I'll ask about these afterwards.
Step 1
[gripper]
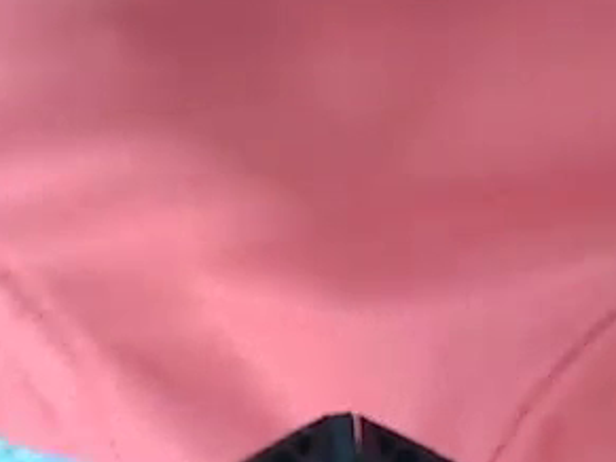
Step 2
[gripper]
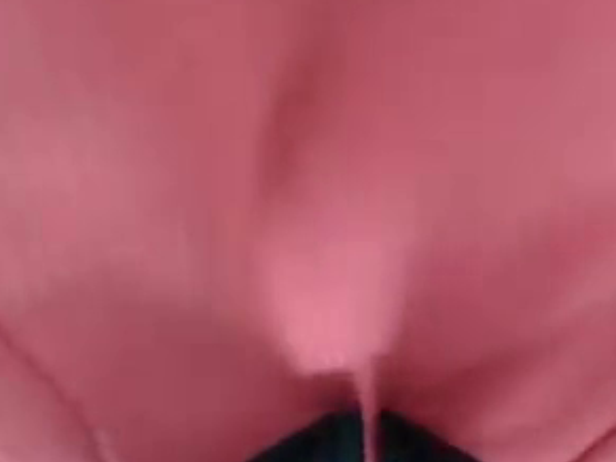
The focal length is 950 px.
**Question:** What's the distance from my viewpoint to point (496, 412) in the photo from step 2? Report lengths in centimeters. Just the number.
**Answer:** 12.4

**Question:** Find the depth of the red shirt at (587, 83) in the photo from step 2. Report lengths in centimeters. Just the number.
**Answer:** 10.4

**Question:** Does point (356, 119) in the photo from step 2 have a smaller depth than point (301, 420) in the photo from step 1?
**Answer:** yes

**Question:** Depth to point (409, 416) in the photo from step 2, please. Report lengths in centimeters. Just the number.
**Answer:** 12.4

